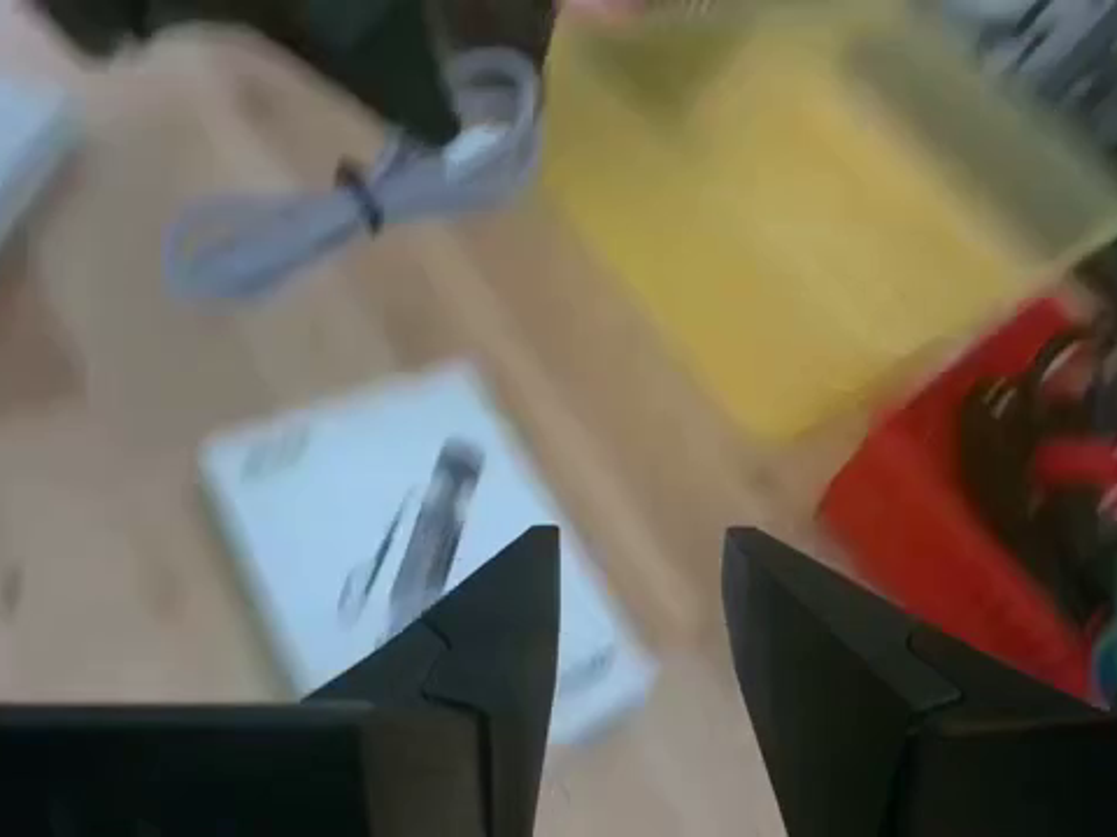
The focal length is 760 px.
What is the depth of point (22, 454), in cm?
20.4
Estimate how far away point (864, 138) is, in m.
0.452
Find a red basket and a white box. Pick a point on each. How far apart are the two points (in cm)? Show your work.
Red basket: pixel (892, 510), depth ≈ 24.4 cm
White box: pixel (324, 477), depth ≈ 20.9 cm
Offset in the image plane ≈ 17.3 cm
Depth offset = 24.4 − 20.9 = 3.5 cm
Total distance = √(offset in the image plane² + depth offset²) = √(17.3² + 3.5²) = 17.7 cm
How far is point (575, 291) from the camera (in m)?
0.307
